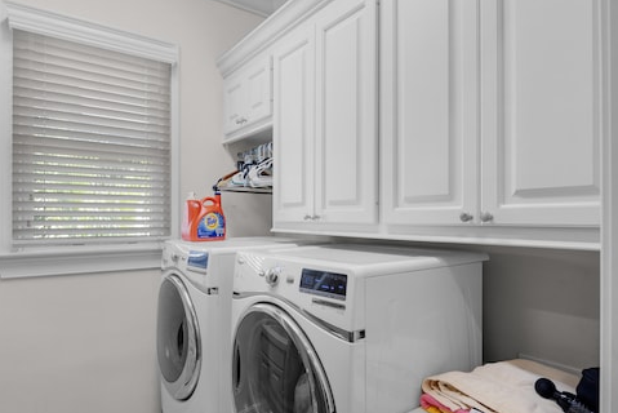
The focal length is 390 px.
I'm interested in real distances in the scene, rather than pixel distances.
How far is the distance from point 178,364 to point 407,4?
1.73 meters

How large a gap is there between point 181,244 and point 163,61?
1117 mm

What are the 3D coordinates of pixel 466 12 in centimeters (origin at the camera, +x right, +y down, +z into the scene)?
(45, -56, 119)

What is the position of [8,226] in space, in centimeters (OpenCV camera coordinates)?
(-142, 9, 177)

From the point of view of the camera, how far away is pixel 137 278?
84.2 inches

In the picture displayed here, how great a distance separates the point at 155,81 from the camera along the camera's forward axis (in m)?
2.26

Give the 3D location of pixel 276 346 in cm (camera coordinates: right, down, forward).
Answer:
(-11, 47, 130)

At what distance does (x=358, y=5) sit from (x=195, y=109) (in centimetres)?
124

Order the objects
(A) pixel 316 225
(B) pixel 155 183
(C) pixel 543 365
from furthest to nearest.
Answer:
(B) pixel 155 183, (A) pixel 316 225, (C) pixel 543 365

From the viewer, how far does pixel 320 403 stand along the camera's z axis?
3.58ft

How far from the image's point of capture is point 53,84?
194 cm

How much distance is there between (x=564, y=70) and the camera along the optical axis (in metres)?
0.99

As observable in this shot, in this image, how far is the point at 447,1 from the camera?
124cm

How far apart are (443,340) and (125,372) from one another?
5.63 ft

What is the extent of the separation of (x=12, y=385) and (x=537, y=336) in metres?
2.28

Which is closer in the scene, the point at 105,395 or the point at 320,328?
the point at 320,328

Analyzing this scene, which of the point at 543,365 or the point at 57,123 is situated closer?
the point at 543,365

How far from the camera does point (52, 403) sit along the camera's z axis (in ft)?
6.10

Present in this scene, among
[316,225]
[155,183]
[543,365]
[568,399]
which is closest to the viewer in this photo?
[568,399]

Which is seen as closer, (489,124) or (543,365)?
(489,124)

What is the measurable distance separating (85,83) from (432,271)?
1944mm

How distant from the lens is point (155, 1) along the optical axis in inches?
88.9

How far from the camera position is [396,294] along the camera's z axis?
1.15 m
